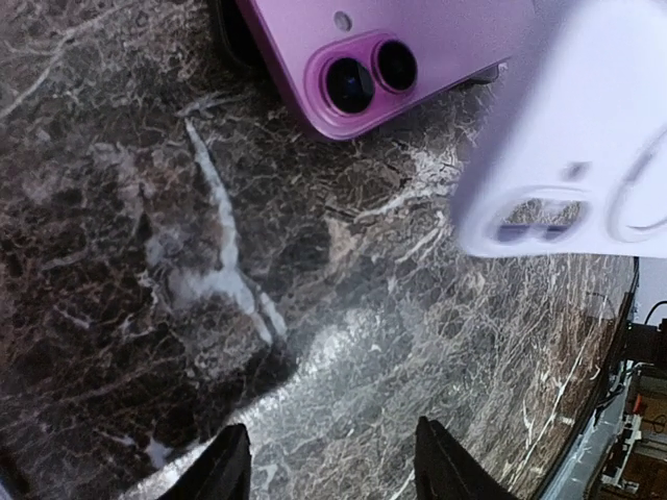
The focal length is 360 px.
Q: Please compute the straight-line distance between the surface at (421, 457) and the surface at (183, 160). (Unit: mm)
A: approximately 107 mm
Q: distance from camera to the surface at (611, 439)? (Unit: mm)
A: approximately 589 mm
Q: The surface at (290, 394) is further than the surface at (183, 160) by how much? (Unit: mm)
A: approximately 22 mm
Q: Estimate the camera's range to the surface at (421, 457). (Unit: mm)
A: approximately 89 mm
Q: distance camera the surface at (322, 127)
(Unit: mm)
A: approximately 82 mm
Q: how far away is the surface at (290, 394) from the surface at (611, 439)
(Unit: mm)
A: approximately 943 mm
